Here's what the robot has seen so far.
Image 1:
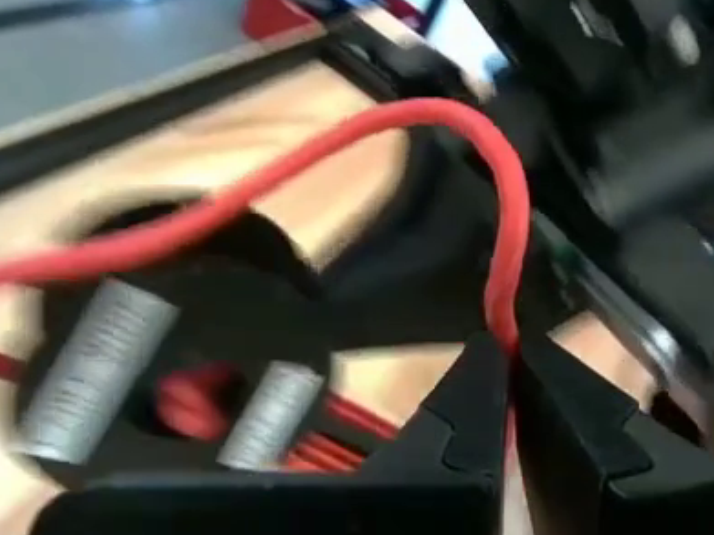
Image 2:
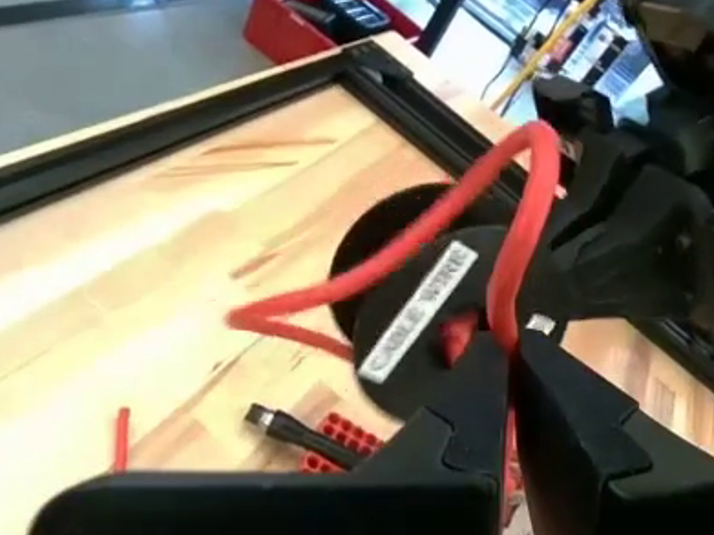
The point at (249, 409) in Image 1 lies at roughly 0.140 metres from the camera.
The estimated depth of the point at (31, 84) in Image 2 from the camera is 1.550 metres.
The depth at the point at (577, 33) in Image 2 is 2.782 metres.
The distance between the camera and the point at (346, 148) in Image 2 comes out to 0.526 metres.
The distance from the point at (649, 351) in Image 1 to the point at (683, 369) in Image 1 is 0.009 metres.
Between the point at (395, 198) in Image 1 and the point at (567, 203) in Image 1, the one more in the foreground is the point at (567, 203) in Image 1.
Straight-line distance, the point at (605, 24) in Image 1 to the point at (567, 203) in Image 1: 0.044 metres.
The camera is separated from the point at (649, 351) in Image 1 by 0.121 metres.
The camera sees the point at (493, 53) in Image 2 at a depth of 2.929 metres.
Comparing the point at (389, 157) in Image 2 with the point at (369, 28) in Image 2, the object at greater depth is the point at (369, 28) in Image 2.
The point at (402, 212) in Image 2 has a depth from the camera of 0.182 metres.
